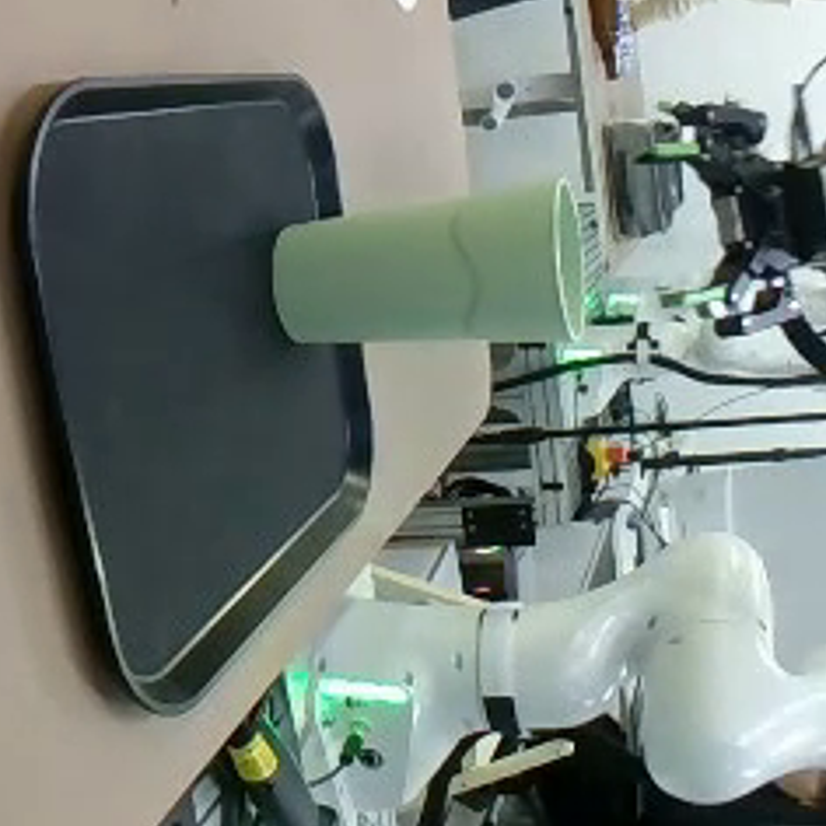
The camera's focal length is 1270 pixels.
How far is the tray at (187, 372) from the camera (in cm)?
58.9
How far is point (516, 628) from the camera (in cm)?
105.9
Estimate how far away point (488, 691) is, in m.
1.047
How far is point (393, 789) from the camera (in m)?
1.096
